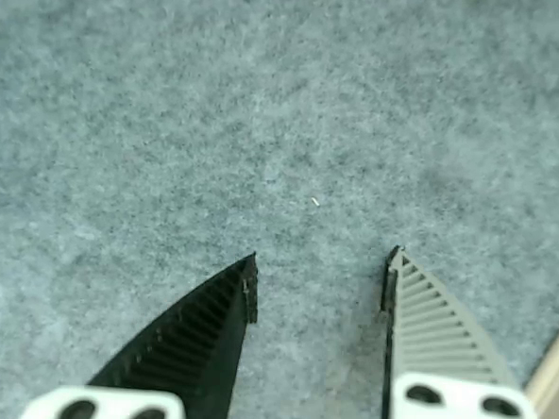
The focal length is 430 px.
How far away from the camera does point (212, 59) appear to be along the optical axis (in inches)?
4.68

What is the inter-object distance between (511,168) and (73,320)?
0.451 ft

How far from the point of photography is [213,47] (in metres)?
0.12

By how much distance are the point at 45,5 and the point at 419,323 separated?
12.7 cm

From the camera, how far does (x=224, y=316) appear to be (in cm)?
10.3

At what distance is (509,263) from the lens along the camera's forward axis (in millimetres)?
129

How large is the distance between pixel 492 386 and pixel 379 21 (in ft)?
0.31

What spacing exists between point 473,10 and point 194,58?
3.09 inches

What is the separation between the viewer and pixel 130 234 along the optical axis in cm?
12.6

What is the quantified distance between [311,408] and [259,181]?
0.07 metres

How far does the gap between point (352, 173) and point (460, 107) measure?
3.6 cm

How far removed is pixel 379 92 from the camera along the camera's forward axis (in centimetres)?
12.1

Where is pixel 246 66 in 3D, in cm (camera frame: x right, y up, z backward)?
(-0.9, 4.0, -11.9)

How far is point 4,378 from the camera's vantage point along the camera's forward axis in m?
0.13

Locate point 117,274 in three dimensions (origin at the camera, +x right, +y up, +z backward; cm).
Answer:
(-4.8, -1.9, -12.8)

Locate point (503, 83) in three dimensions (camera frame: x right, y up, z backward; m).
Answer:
(0.063, 0.036, -0.121)

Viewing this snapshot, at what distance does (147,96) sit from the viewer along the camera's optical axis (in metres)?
0.12

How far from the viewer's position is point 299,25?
0.387 feet
